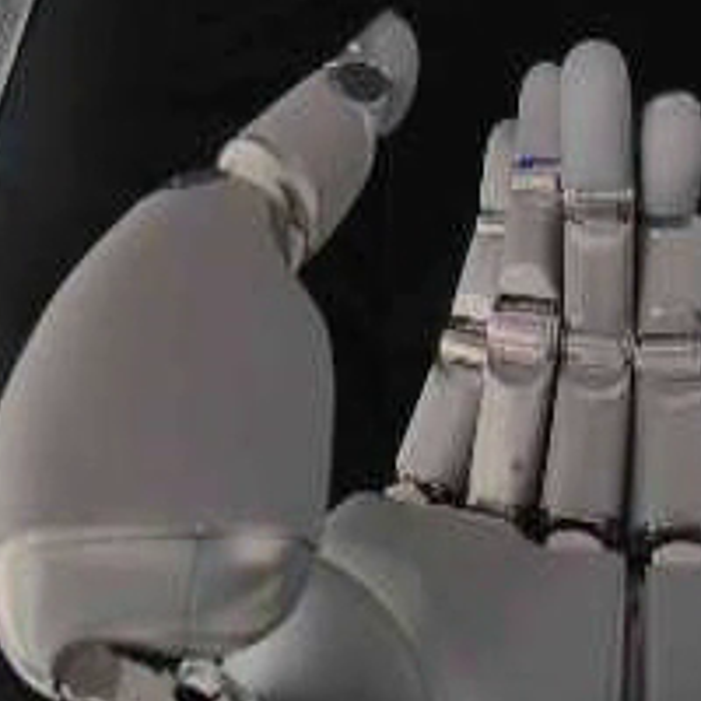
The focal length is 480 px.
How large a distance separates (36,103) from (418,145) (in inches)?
44.62

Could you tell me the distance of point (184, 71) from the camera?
82.3 cm

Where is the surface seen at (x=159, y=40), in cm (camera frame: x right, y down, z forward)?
(-41.8, -51.1, 87.0)

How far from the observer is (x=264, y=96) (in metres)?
0.729

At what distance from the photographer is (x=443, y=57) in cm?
59.6

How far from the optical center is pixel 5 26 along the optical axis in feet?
3.853

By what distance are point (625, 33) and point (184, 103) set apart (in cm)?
75.3

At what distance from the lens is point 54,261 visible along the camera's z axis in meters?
0.945

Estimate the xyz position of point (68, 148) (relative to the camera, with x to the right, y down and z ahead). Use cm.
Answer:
(-68.1, -35.4, 97.5)

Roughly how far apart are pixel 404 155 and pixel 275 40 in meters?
0.322

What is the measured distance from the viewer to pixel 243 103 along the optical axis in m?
0.747

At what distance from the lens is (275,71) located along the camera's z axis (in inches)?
28.55

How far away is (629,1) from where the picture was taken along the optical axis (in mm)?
476

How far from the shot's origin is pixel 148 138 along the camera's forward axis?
845 mm

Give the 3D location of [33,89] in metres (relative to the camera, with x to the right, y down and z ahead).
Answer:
(-0.936, -0.557, 1.110)

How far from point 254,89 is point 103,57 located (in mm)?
528

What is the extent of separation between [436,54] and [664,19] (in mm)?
318
